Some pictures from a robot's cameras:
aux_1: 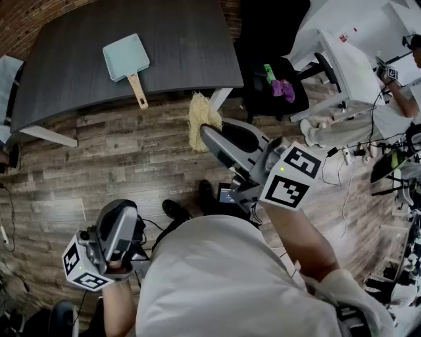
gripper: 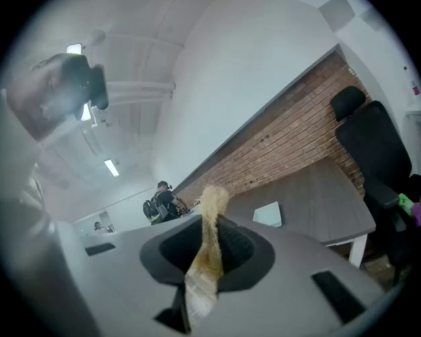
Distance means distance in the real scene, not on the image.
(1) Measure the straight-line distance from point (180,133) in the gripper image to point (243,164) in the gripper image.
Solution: 1.19 m
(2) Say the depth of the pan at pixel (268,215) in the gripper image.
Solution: 0.54 m
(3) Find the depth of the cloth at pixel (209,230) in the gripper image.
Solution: 0.10 m
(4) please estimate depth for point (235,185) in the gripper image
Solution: 1.39 m
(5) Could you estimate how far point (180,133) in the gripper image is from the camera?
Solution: 1.70 m
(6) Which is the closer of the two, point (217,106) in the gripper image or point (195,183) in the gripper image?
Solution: Point (217,106) in the gripper image
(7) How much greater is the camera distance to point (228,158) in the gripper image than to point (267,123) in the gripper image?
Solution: 0.47 m
